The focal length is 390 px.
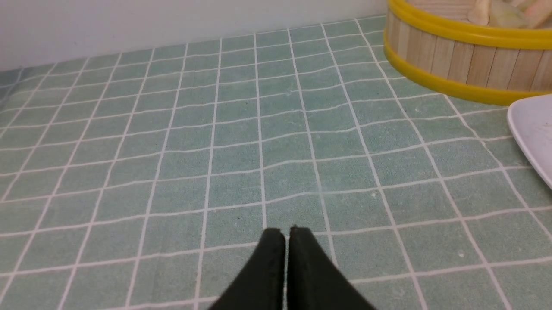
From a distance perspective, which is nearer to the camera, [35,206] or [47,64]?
[35,206]

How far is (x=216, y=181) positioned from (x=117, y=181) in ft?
0.302

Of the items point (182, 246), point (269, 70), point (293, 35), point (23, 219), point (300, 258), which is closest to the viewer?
point (300, 258)

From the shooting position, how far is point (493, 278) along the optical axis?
24.5cm

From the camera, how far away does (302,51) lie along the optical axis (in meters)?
0.501

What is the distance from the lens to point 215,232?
29.8 centimetres

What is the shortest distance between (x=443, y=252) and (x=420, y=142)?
0.114m

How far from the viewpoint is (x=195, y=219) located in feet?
1.017

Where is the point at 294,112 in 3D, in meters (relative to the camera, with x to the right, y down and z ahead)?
(0.017, -0.049, 0.402)

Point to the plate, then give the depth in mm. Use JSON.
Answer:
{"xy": [533, 128], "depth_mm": 325}

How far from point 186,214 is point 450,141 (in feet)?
0.769

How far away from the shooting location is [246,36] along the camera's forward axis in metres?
0.549

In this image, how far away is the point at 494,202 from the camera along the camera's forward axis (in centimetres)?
28.7

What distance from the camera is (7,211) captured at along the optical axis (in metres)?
0.342

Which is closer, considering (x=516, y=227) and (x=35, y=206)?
(x=516, y=227)

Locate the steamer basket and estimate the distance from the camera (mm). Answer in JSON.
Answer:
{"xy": [457, 65], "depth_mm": 373}

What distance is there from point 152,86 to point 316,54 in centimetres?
20.8

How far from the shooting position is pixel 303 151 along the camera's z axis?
354mm

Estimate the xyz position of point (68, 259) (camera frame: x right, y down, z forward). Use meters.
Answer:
(-0.157, 0.075, 0.295)
